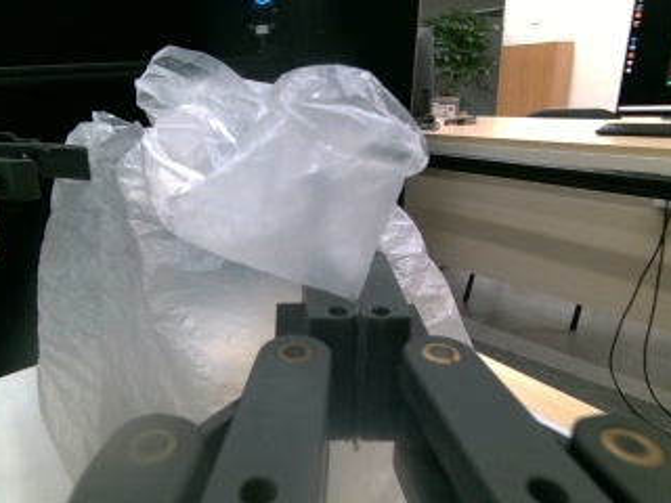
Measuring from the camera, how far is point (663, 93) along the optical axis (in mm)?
1616

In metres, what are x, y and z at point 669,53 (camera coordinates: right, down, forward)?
(1.085, -0.647, 1.571)

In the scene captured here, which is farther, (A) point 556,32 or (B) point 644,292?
(A) point 556,32

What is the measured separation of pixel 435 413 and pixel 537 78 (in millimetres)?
5901

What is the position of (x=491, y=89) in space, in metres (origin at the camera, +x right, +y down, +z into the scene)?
(1.911, -2.008, 5.780)

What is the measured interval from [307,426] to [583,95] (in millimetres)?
5882

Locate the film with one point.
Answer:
(275, 200)

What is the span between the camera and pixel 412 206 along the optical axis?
1.923 meters

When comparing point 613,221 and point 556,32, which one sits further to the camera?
point 556,32

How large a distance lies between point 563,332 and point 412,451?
208.0cm

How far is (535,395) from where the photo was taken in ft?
1.584

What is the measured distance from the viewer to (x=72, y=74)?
1.062m

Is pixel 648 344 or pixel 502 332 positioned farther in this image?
pixel 502 332

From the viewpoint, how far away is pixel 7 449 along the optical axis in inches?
15.75

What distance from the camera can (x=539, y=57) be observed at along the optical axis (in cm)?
509.1

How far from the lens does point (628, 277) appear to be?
1401 millimetres

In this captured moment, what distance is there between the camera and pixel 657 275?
1346 mm

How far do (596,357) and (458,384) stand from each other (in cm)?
195.7
